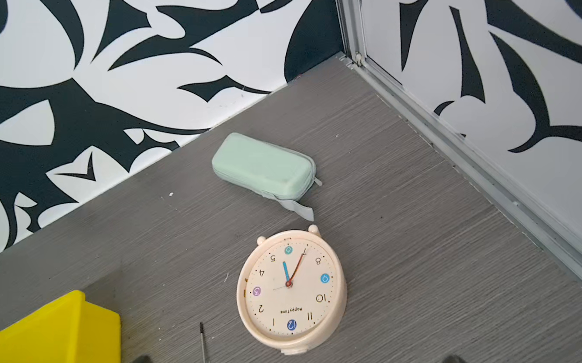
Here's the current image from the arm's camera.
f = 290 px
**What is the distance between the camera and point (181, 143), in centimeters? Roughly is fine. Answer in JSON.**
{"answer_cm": 63}

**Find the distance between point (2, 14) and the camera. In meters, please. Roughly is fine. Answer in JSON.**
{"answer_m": 0.45}

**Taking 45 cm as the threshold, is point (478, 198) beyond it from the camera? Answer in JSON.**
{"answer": false}

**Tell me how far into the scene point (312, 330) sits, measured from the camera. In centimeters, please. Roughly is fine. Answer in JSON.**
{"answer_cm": 28}

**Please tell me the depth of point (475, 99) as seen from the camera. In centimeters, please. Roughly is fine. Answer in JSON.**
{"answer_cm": 37}

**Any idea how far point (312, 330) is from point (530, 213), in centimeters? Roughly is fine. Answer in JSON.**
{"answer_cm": 27}

